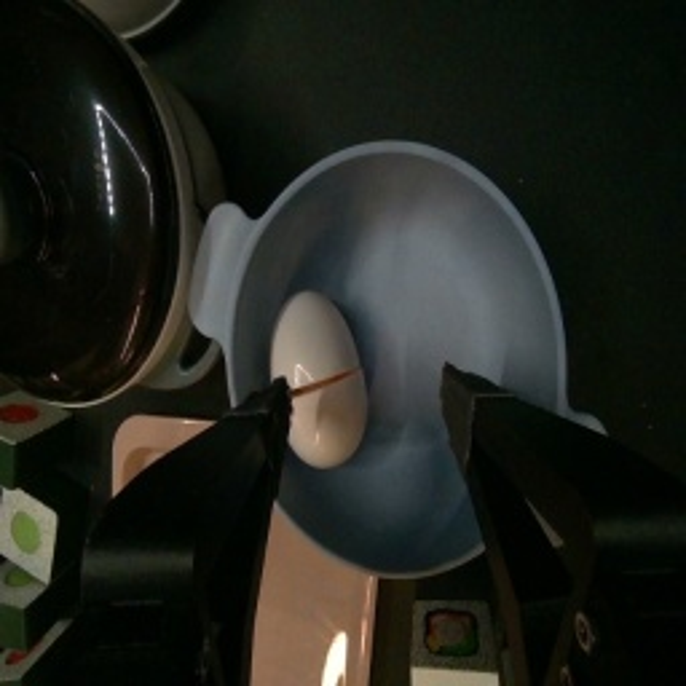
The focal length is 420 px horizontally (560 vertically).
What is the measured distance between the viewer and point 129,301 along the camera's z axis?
0.489ft

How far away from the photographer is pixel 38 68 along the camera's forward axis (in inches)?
5.38

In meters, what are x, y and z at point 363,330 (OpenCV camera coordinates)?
(0.009, -0.004, 0.208)

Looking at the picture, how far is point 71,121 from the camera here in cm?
13.8

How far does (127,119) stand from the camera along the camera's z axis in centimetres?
13.9

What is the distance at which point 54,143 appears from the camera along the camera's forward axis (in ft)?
0.457

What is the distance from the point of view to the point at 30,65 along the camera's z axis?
137mm

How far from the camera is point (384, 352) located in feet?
0.680

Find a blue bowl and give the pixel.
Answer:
(470, 282)

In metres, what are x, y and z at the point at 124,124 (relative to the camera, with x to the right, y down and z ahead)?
(-0.073, -0.054, 0.139)

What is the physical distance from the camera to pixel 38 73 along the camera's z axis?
0.137m

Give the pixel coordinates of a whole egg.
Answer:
(320, 379)

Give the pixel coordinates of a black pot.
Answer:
(81, 191)
